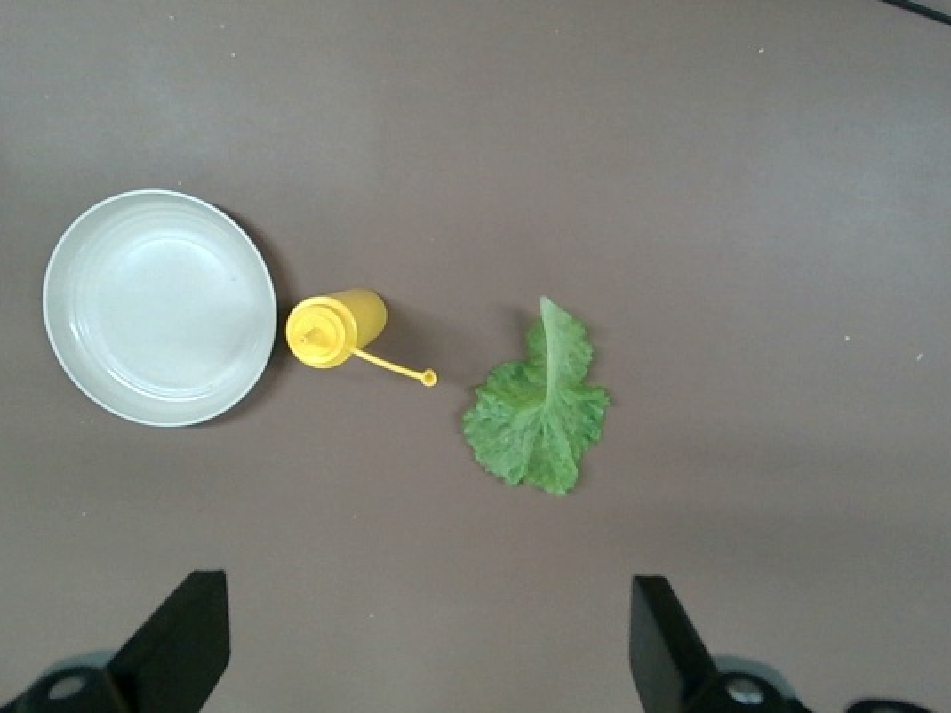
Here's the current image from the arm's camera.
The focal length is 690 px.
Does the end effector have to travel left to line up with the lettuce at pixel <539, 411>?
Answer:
no
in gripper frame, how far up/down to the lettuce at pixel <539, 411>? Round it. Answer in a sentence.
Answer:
The up/down offset of the lettuce at pixel <539, 411> from the tool axis, in gripper coordinates, is 5 centimeters down.
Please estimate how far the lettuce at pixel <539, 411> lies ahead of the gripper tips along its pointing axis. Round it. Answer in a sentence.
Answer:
The fingertips would draw even with the lettuce at pixel <539, 411> after a forward move of 41 centimeters.
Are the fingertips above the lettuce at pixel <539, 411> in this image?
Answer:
No.
